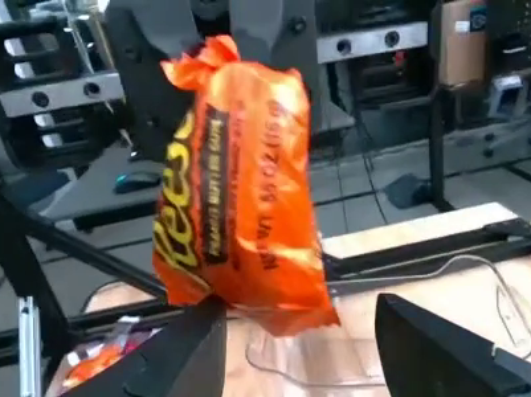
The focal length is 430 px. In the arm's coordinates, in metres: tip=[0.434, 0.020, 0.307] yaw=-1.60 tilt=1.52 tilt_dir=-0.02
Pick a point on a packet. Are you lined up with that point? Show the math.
Packet: pixel (237, 185)
Spot straight below the gripper: (308, 311)
Gap right in the image: about -0.011 m
Gap up in the image: about -0.003 m
Image right, in the arm's axes = (cos(yaw), sin(yaw)) = (cos(-1.60), sin(-1.60)) = (-0.029, -1.000)
Image up, in the arm's axes = (-sin(yaw), cos(yaw)) = (1.000, -0.029)
Move = gap right * image right + gap up * image up = -0.011 * (-0.029, -1.000) + (-0.003) * (1.000, -0.029) = (-0.003, 0.011) m
New position = tip + move = (0.434, 0.020) + (-0.003, 0.011) = (0.431, 0.031) m
Distance to move = sqrt((-0.003)^2 + 0.011^2) = 0.011 m
Lined up (within 0.02 m)? 0.011 < 0.02, so yes
